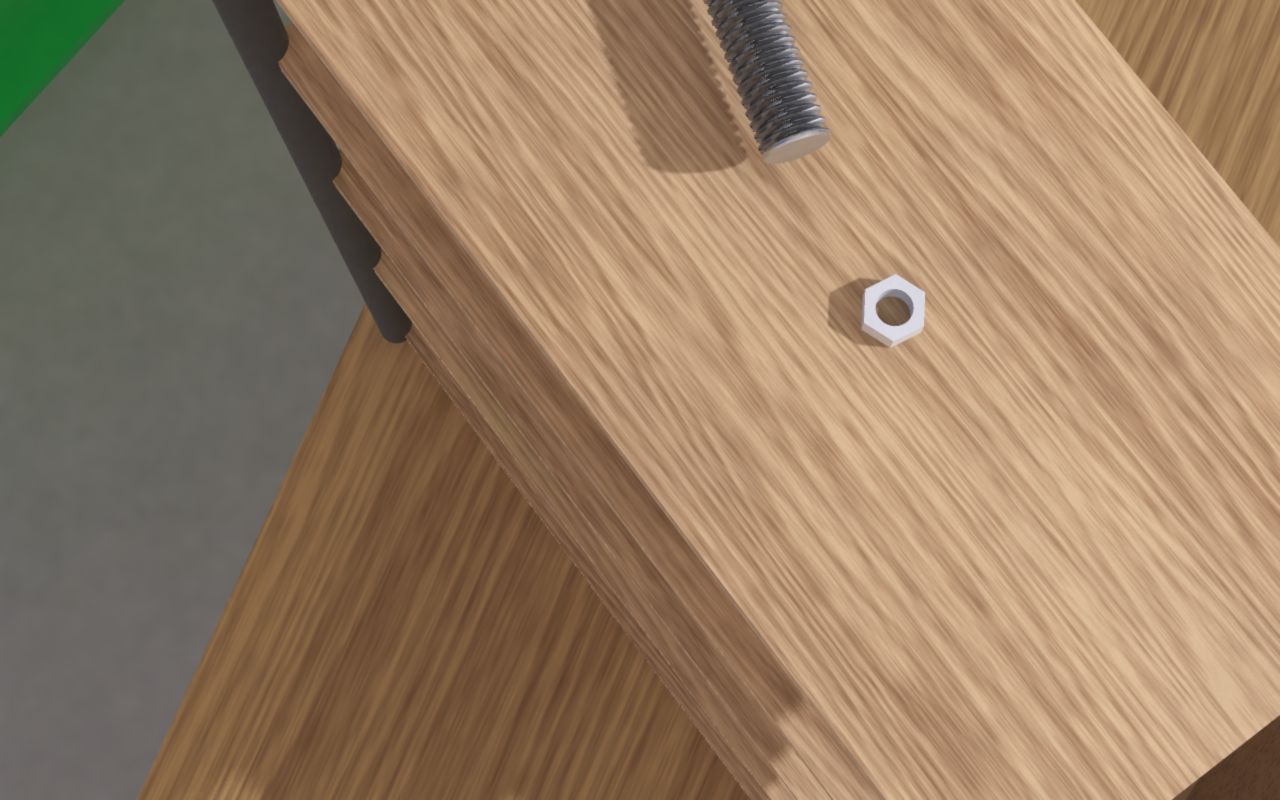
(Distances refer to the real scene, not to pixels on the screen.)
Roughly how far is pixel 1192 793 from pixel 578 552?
1.076 feet

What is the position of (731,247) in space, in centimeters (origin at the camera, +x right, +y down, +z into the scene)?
(2.5, -4.2, 65.1)

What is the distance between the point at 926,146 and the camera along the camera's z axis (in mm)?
656

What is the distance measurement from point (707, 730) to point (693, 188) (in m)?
0.579

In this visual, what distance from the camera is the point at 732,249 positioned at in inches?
25.63

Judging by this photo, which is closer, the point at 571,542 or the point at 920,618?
the point at 920,618

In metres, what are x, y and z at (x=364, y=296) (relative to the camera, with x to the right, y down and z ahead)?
(-0.132, -0.050, 1.143)

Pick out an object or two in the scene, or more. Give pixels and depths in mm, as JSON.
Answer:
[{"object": "nut", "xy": [898, 291], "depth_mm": 642}]

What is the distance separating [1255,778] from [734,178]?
0.535 metres

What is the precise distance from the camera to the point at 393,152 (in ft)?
2.169

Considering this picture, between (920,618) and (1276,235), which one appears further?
(1276,235)

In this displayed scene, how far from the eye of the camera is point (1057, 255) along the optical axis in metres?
0.650

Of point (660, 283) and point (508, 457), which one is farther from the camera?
point (508, 457)

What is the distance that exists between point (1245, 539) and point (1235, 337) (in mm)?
55

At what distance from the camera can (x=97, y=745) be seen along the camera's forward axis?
2004 mm

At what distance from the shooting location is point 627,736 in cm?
119.8

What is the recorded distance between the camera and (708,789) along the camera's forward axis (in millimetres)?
1193

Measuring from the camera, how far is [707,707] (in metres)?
1.050
